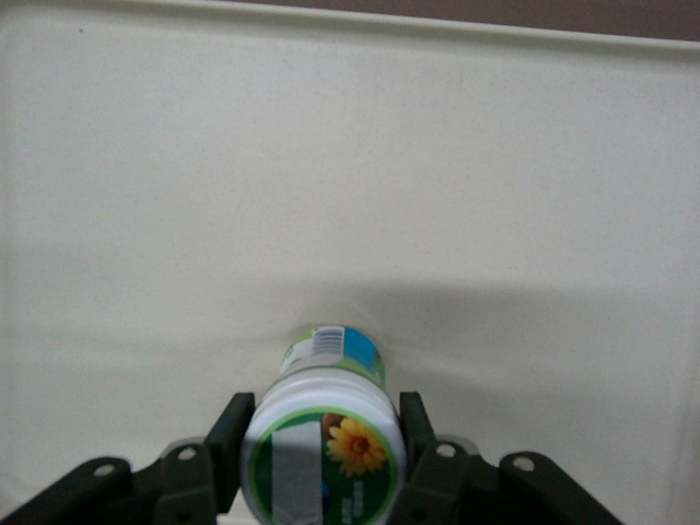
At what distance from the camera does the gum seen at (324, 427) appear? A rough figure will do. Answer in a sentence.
It's 0.13 m away.
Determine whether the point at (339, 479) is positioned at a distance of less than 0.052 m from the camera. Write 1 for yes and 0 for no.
0
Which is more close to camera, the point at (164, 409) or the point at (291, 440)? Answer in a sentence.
The nearer one is the point at (291, 440).
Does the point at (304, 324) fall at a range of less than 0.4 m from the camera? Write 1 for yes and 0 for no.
1
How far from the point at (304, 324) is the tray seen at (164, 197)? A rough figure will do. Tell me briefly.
Close to 0.09 m.
